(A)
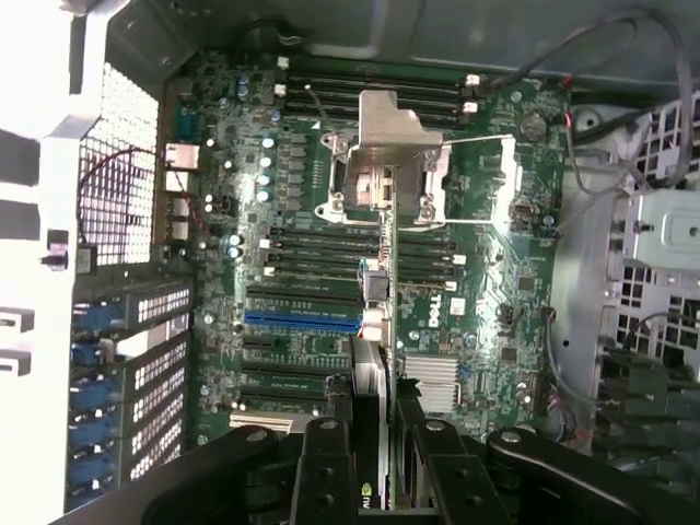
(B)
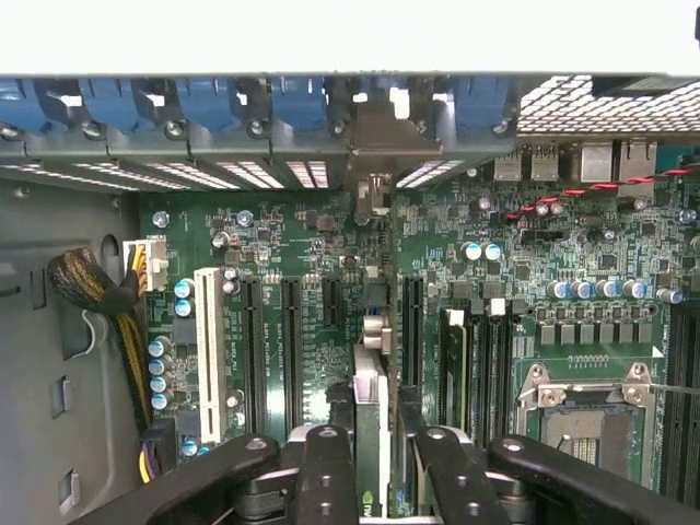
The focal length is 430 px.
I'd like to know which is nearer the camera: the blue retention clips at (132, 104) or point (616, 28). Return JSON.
{"result": "point (616, 28)"}
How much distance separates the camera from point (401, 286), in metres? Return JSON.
{"result_m": 0.220}
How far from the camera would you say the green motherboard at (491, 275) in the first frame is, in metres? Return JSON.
{"result_m": 0.344}
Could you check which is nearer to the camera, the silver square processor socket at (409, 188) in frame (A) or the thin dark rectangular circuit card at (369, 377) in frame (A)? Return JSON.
{"result": "thin dark rectangular circuit card"}
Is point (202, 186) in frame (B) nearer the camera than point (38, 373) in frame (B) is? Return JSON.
{"result": false}
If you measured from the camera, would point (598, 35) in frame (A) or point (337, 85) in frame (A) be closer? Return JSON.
{"result": "point (598, 35) in frame (A)"}
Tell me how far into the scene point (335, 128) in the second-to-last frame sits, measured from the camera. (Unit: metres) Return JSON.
{"result_m": 0.337}
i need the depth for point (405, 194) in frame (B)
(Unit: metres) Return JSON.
{"result_m": 0.219}
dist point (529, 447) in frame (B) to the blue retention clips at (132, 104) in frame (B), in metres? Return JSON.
{"result_m": 0.118}
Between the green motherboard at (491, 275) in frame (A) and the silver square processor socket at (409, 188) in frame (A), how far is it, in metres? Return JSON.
{"result_m": 0.095}
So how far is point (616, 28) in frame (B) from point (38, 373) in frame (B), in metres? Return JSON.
{"result_m": 0.190}
